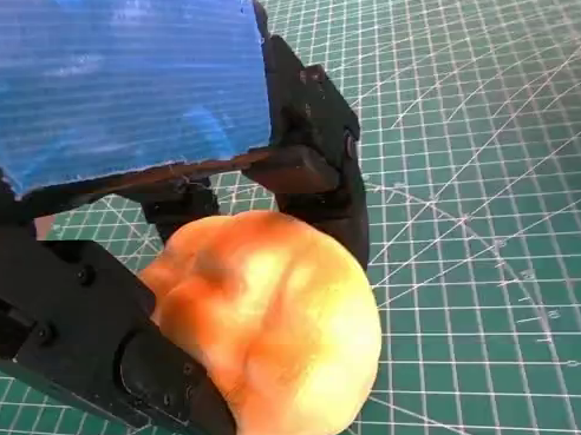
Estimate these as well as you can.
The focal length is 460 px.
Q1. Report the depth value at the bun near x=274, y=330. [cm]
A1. 11.4 cm

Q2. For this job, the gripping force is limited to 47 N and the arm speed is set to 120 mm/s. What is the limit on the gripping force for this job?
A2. 47 N

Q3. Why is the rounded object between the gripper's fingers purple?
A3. It is not purple; it is orange.

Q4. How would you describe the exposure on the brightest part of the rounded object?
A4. Very bright, nearly overexposed.

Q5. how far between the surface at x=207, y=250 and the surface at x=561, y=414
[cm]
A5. 10.9 cm

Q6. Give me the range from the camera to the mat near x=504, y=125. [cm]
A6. 20.9 cm

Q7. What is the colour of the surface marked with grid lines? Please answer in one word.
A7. Green

